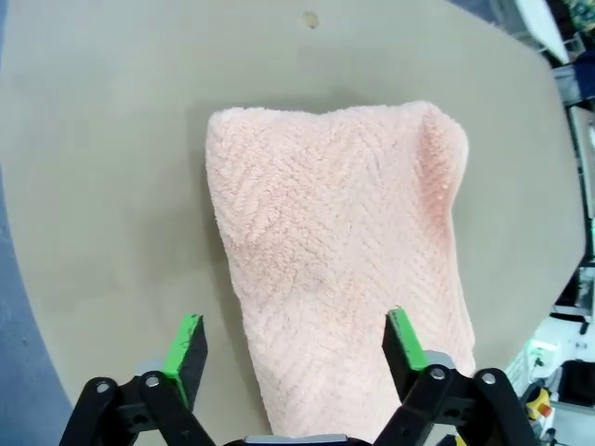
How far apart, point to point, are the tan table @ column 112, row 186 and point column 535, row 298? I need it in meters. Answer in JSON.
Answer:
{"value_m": 0.663}
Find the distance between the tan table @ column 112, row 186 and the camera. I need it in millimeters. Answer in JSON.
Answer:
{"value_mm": 188}
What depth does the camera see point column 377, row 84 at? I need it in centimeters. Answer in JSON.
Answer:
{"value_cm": 30.6}
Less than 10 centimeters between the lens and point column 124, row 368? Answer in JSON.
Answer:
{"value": false}
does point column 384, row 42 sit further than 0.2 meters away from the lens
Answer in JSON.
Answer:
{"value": true}
